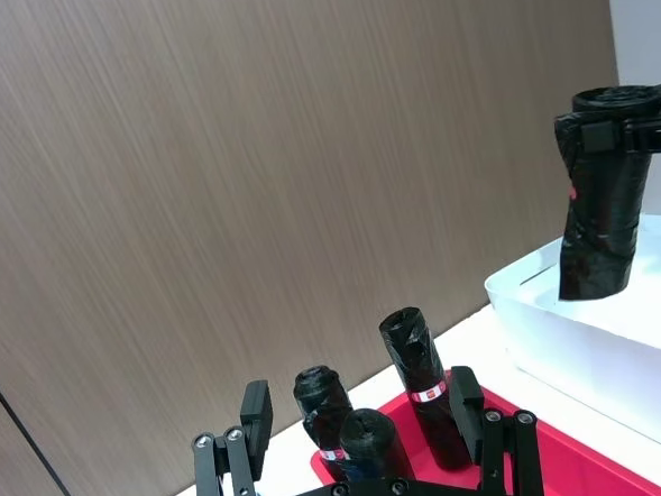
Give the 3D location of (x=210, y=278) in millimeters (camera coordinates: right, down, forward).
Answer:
(-141, 36, 525)

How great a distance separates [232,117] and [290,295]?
0.228 m

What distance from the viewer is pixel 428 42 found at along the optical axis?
0.604 metres

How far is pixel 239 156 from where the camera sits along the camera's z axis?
0.521 m

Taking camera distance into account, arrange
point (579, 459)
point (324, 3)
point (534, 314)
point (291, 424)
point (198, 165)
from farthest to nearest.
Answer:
1. point (291, 424)
2. point (324, 3)
3. point (198, 165)
4. point (534, 314)
5. point (579, 459)

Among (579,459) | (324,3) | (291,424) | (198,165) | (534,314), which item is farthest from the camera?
(291,424)

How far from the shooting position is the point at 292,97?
0.537m

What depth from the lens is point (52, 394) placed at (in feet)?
1.547

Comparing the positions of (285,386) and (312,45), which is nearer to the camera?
(312,45)

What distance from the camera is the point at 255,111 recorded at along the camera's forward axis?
52.1 cm

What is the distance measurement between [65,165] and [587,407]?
59.3 cm

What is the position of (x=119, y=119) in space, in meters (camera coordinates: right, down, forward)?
(-0.221, -0.135, 0.465)

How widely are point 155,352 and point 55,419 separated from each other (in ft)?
0.383

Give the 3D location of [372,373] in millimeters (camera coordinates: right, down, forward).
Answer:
(60, 180, 636)

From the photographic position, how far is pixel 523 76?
68.3 centimetres

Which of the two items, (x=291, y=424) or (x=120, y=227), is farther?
(x=291, y=424)

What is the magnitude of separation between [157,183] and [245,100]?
138 millimetres

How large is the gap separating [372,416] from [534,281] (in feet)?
1.195

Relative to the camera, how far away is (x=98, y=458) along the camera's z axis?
49.8 centimetres

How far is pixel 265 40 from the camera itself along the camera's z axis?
515 millimetres

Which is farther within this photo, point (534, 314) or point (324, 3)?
point (324, 3)

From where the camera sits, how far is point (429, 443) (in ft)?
1.399

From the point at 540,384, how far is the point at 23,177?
59.5 cm
